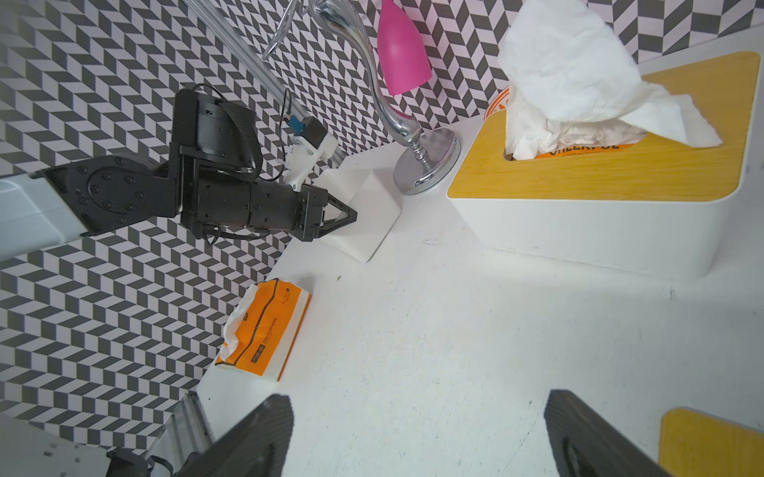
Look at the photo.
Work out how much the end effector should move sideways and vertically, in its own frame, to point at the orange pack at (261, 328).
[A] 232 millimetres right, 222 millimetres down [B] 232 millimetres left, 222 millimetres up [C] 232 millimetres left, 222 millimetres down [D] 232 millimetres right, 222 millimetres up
C
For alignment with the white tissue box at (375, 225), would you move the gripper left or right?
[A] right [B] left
B
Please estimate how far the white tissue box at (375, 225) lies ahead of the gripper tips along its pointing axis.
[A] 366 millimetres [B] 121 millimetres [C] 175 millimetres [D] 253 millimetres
A
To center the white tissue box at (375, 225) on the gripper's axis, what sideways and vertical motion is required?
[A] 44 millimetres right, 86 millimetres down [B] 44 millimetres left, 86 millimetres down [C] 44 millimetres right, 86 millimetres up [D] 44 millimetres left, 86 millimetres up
B
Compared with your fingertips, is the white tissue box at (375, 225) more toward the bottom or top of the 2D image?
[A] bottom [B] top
B
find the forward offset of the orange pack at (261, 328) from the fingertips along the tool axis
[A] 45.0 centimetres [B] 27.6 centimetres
B
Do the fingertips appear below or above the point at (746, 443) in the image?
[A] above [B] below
A
